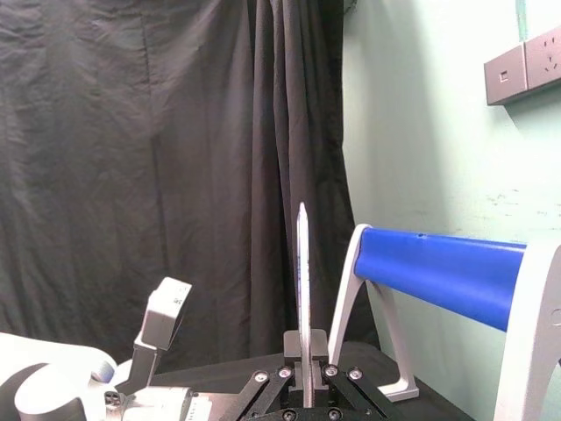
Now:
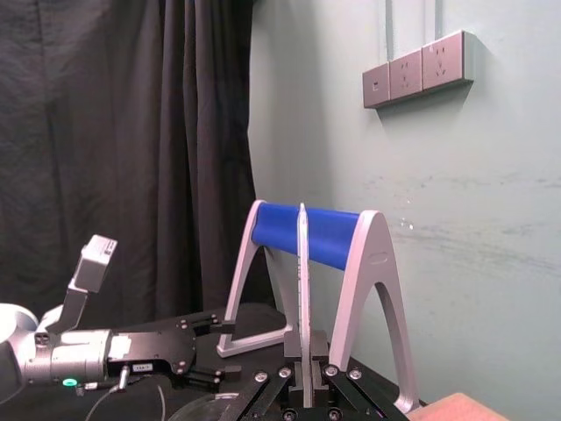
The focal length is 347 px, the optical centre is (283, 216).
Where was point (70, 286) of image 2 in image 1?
[137, 341]
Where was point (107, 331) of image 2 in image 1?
[185, 390]
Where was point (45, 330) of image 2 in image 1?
[114, 389]
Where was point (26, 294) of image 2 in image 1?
[135, 316]
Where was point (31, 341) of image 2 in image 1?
[102, 400]
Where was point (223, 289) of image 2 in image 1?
[321, 323]
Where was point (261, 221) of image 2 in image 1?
[366, 250]
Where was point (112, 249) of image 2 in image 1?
[184, 296]
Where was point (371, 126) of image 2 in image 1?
[498, 127]
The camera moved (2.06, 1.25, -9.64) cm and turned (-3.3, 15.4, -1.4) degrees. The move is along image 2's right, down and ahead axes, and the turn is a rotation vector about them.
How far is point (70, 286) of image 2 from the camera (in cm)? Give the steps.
Match in image 1: (137, 341)
Lens distortion: small
Without the rotation = (137, 341) rotated by (3.3, -15.4, 1.4) degrees = (11, 333)
Parallax in x = 11 - 70 = -59 px
Pixels from centre = 11 - 283 = -272 px
Depth = (focal length * move right - pixels from centre * move ahead) / parallax = (347 * 2.06 - (-272) * (-9.64)) / (-59) = (714.82 - 2622.08) / (-59) = -1907.26 / (-59) = 32.3 cm
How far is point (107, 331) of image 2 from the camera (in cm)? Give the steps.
Match in image 1: (185, 390)
Lens distortion: small
Without the rotation = (185, 390) rotated by (3.3, -15.4, 1.4) degrees = (73, 381)
Parallax in y = 381 - 331 = 50 px
Pixels from centre = 381 - 216 = 165 px
Depth = (focal length * move down - pixels from centre * move ahead) / parallax = (347 * 1.25 - 165 * (-9.64)) / 50 = (433.75 - (-1590.6)) / 50 = 2024.35 / 50 = 40.5 cm
